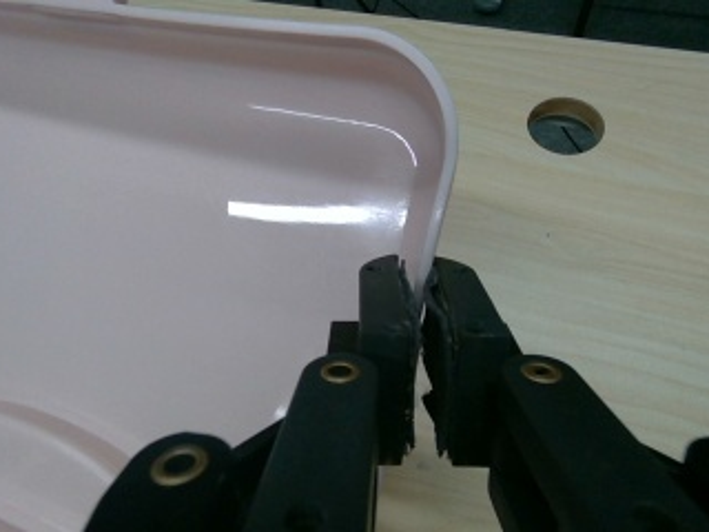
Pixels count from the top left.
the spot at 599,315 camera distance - 10.2 in.
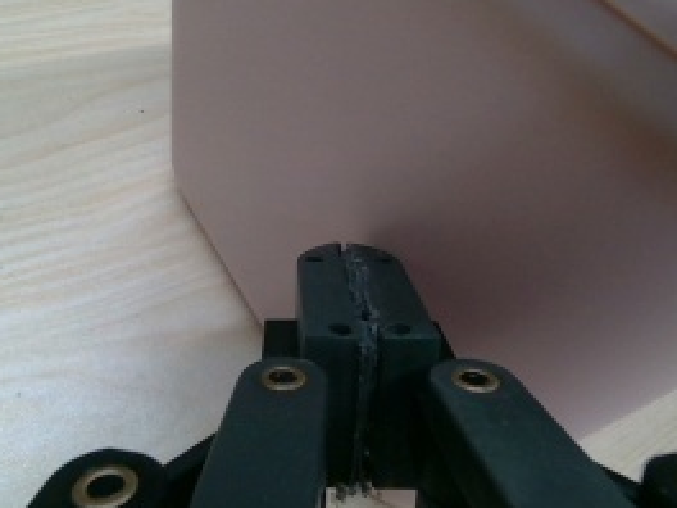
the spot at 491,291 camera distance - 3.5 in.
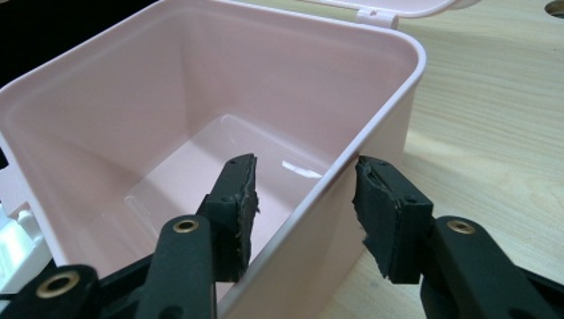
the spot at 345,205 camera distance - 4.2 in.
